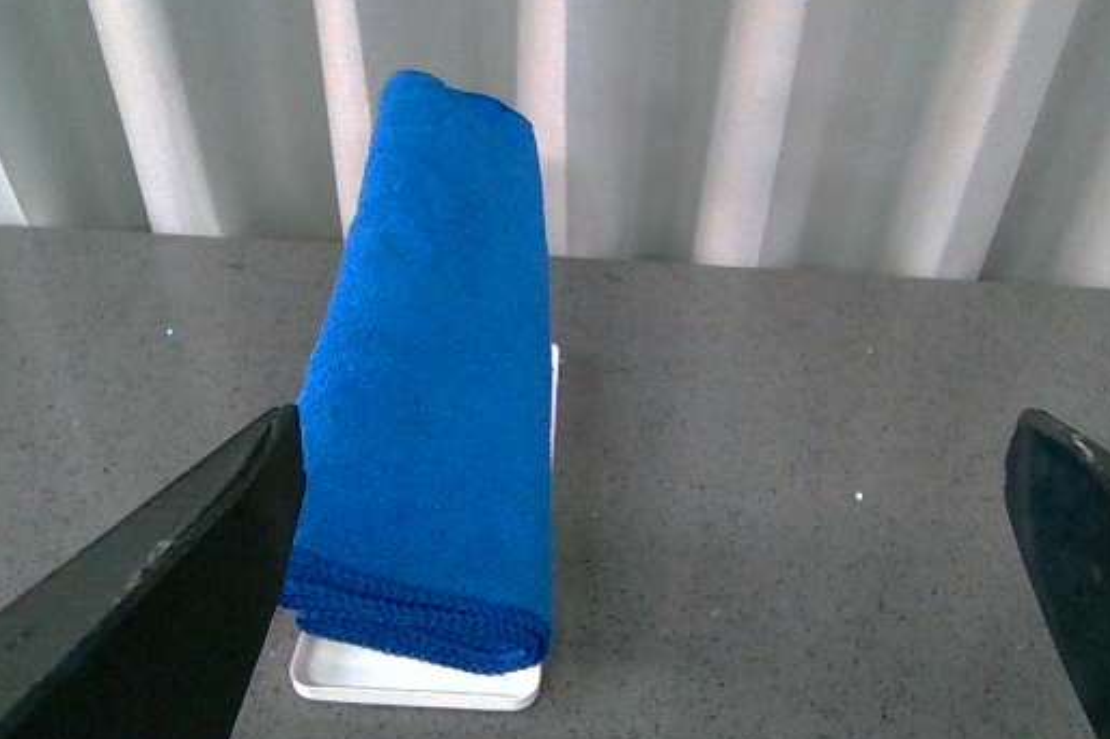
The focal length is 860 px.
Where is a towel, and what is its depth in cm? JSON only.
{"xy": [429, 378], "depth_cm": 33.4}
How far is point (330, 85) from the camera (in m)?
0.617
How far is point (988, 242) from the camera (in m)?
0.670
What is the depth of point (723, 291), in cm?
65.3
